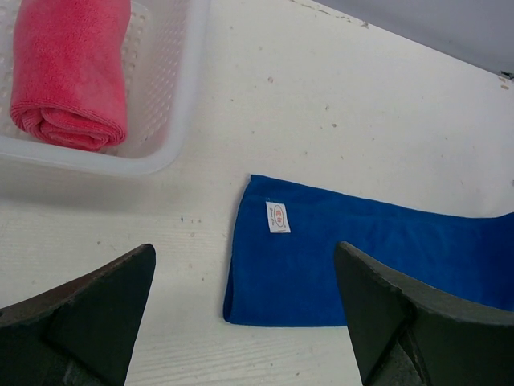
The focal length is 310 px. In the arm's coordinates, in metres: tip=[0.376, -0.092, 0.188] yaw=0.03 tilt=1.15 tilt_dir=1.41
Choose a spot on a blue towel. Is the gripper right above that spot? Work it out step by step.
Blue towel: pixel (283, 285)
Where the gripper would land: (178, 265)
Error right in the image ~ 0.111 m
Error up in the image ~ -0.019 m
Image right, in the arm's axes = (cos(yaw), sin(yaw)) = (cos(0.03), sin(0.03)) = (1.000, 0.030)
Image up, in the arm's axes = (-sin(yaw), cos(yaw)) = (-0.030, 1.000)
Move = error right * image right + error up * image up = 0.111 * (1.000, 0.030) + (-0.019) * (-0.030, 1.000) = (0.112, -0.016) m
New position = tip + move = (0.376, -0.092) + (0.112, -0.016) = (0.488, -0.108) m
Distance to move = sqrt(0.112**2 + (-0.016)**2) = 0.113 m
Lined up (within 0.02 m)? 0.113 >= 0.02, so no
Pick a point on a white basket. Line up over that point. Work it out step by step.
White basket: pixel (163, 46)
Where the gripper would land: (178, 265)
Error right in the image ~ -0.038 m
Error up in the image ~ 0.201 m
Image right, in the arm's axes = (cos(yaw), sin(yaw)) = (cos(0.03), sin(0.03)) = (1.000, 0.030)
Image up, in the arm's axes = (-sin(yaw), cos(yaw)) = (-0.030, 1.000)
Move = error right * image right + error up * image up = -0.038 * (1.000, 0.030) + 0.201 * (-0.030, 1.000) = (-0.044, 0.200) m
New position = tip + move = (0.376, -0.092) + (-0.044, 0.200) = (0.332, 0.108) m
Distance to move = sqrt((-0.044)**2 + 0.200**2) = 0.205 m
Lined up before moving (within 0.02 m)? 0.205 >= 0.02, so no
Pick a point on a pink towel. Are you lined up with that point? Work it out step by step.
Pink towel: pixel (68, 102)
Where the gripper would land: (178, 265)
Error right in the image ~ -0.099 m
Error up in the image ~ 0.105 m
Image right, in the arm's axes = (cos(yaw), sin(yaw)) = (cos(0.03), sin(0.03)) = (1.000, 0.030)
Image up, in the arm's axes = (-sin(yaw), cos(yaw)) = (-0.030, 1.000)
Move = error right * image right + error up * image up = -0.099 * (1.000, 0.030) + 0.105 * (-0.030, 1.000) = (-0.102, 0.102) m
New position = tip + move = (0.376, -0.092) + (-0.102, 0.102) = (0.274, 0.010) m
Distance to move = sqrt((-0.102)**2 + 0.102**2) = 0.144 m
Lined up (within 0.02 m)? 0.144 >= 0.02, so no
